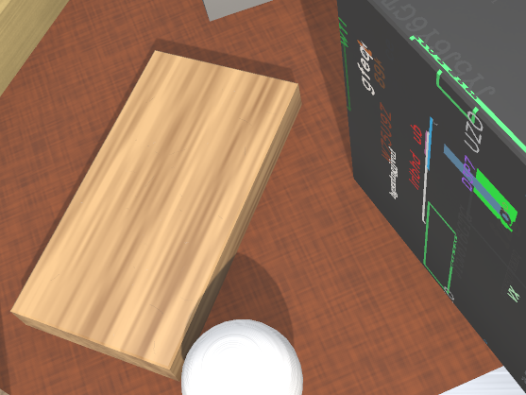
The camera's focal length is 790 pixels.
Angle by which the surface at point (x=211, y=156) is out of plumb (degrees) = 90
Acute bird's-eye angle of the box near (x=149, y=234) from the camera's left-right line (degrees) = 68
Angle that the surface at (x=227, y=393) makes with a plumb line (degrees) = 65
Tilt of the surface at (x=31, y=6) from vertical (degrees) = 0
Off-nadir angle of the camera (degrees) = 30
